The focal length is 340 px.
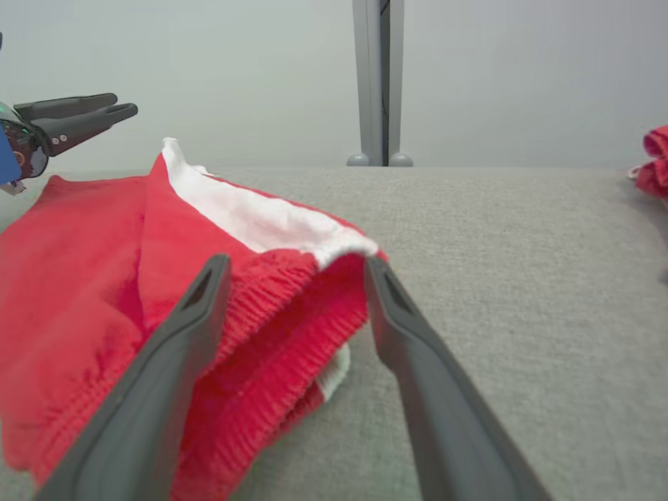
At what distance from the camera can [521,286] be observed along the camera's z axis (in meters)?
0.170

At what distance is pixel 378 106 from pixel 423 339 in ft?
1.747

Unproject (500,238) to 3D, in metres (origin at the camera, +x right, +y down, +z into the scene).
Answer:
(0.094, -0.007, 0.201)

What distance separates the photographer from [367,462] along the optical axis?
114 mm

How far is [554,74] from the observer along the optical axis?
18.23 inches

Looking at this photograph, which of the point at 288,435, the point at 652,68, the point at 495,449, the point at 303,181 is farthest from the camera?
the point at 652,68

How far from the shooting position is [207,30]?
0.512 meters

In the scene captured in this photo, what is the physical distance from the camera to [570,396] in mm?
127

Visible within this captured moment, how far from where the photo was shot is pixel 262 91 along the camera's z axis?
1.825 ft

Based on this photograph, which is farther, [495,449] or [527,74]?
[527,74]

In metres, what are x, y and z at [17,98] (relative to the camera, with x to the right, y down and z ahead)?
(-0.713, -0.344, 0.671)

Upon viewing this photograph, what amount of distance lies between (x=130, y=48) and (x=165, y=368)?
0.699 m

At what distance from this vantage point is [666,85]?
1.450ft

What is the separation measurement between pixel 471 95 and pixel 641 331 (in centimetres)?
44.2

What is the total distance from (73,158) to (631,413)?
1.001m

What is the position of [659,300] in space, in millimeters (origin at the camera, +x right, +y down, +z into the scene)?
(143, 22, 159)

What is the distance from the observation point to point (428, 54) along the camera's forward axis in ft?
1.569

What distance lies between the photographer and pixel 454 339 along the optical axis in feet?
0.486

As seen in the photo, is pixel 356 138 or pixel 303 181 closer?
pixel 303 181

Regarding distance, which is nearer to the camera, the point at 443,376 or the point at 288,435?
the point at 443,376

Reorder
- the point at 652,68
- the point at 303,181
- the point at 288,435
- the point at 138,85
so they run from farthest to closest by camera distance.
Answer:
the point at 138,85 > the point at 652,68 > the point at 303,181 > the point at 288,435

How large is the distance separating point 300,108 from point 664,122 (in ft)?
1.667
